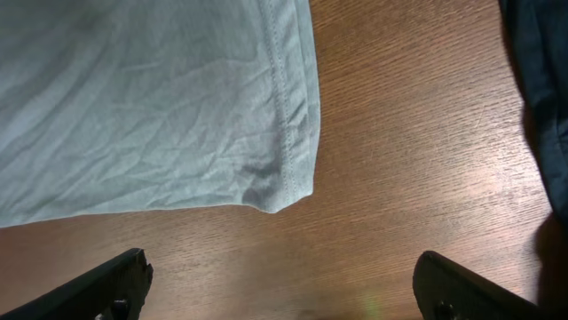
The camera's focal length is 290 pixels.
I need the navy cloth garment at (535, 18) at the pale blue-green soft cloth T-shirt at (161, 94). Do I move it left or right in the picture?
Left

In this photo, which way must the navy cloth garment at (535, 18) travel vertically to reach the pale blue-green soft cloth T-shirt at (161, 94): up or down?
Down

